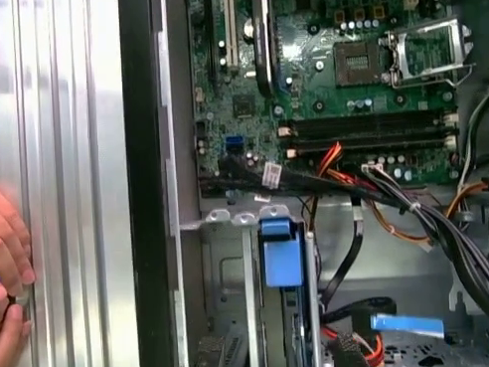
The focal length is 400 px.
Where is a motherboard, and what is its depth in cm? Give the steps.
Position in the image: (336, 44)
Endpoints: (192, 70), (467, 70)
Size in the image = 467 - 192 = 275 px
Real size: about 25.2 cm
Distance = focal length * real size / size in the image = 400 * 25.2 / 275 = 36.7 cm
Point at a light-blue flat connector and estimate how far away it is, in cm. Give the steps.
Position in the image: (407, 324)
Endpoints: (369, 322), (444, 329)
Size in the image = sqrt((444 - 369)^2 + (329 - 322)^2) = 75 px
Real size: about 3.4 cm
Distance = focal length * real size / size in the image = 400 * 3.4 / 75 = 18.1 cm
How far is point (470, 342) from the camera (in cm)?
36.0
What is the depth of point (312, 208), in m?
0.324
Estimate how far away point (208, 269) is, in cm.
39.2
